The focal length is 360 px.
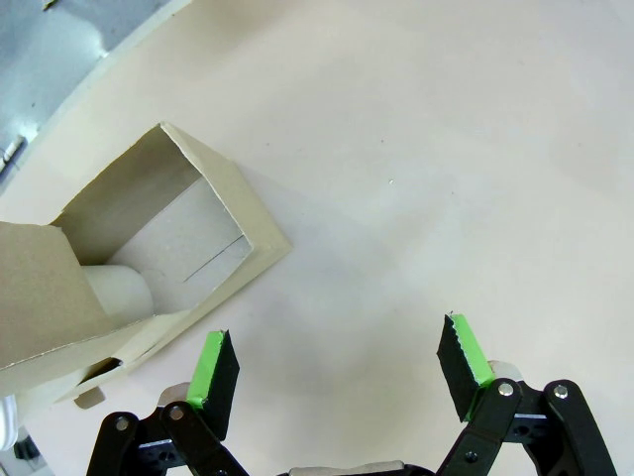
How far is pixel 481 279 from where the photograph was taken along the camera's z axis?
0.224 m

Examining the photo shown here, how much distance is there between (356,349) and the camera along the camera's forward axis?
23.4cm

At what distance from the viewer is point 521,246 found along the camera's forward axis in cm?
22.0

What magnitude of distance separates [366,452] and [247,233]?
180 millimetres

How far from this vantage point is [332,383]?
235 millimetres

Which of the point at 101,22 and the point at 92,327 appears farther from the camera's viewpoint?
the point at 101,22

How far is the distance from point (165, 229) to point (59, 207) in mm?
132

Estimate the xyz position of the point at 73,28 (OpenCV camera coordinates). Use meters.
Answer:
(-1.307, -1.155, 1.355)

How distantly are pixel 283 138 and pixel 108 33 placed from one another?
1709 mm

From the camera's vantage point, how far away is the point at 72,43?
1346 mm

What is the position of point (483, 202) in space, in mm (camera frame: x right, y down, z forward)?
(114, -28, 226)

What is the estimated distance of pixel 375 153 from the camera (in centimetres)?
23.8

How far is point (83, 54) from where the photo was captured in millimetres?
1323

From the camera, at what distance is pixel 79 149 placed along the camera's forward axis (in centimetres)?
27.8

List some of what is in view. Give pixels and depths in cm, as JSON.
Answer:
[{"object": "carrier", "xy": [149, 248], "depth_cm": 26.1}]

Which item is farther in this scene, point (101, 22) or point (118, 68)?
point (101, 22)

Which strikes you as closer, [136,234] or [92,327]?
[92,327]

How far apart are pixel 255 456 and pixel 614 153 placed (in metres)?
0.372
